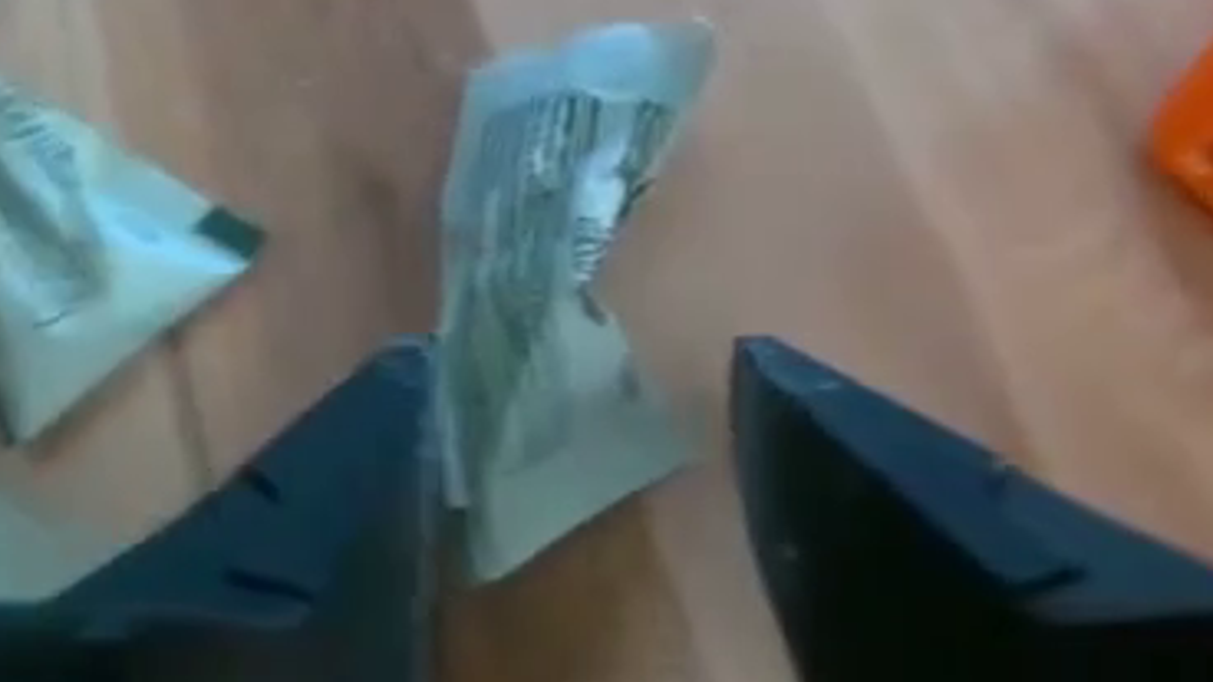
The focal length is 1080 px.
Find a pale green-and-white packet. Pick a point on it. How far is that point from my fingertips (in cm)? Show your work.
Where the fingertips would meet: pixel (597, 374), depth ≈ 10.9 cm
Pale green-and-white packet: pixel (558, 423), depth ≈ 10.6 cm
Forward = object depth - fingertip depth = 10.6 - 10.9 = -0.3 cm
Right of the fingertips ≈ -0.4 cm
Down from the fingertips ≈ 0.4 cm
Total distance = sqrt(forward^2 + right^2 + down^2) = sqrt((-0.3)^2 + (-0.4)^2 + 0.4^2) = 0.6 cm
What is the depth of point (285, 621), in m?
0.057
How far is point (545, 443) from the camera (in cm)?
10.5
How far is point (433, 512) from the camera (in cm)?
10.7
